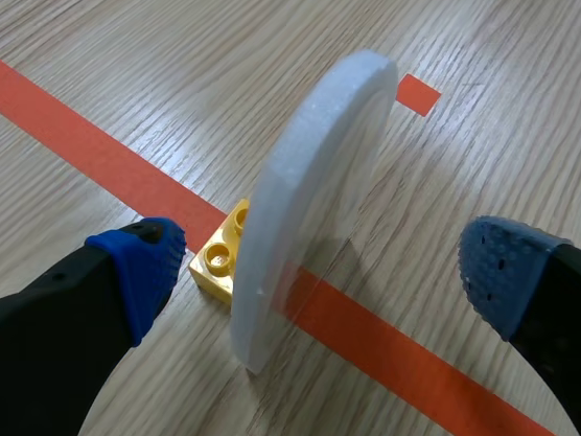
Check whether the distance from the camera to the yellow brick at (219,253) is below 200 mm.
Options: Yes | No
Yes
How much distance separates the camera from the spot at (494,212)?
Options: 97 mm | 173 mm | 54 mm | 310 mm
173 mm
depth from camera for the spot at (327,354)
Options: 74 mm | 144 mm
144 mm
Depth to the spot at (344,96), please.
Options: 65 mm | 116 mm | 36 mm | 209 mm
65 mm
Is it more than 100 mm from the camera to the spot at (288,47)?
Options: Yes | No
Yes
